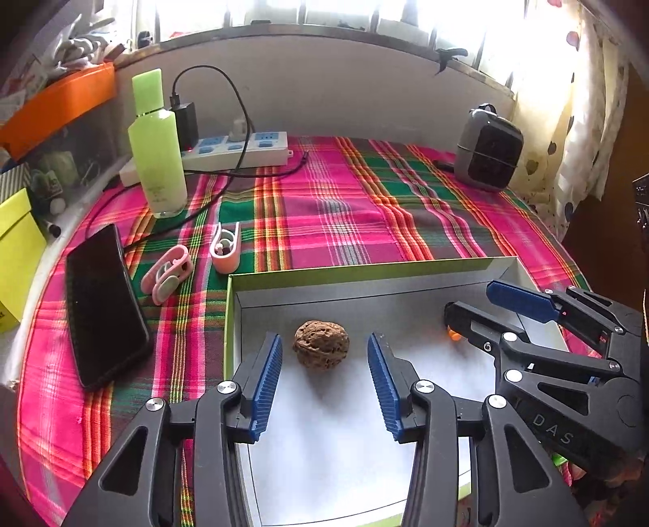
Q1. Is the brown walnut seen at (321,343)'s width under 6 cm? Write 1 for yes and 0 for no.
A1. 1

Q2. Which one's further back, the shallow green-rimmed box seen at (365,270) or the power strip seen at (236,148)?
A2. the power strip

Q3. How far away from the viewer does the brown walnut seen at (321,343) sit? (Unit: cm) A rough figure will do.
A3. 13 cm

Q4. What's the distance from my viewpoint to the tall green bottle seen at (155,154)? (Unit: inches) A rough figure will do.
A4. 7 in

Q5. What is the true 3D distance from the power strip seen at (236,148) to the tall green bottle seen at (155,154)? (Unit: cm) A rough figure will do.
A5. 13 cm

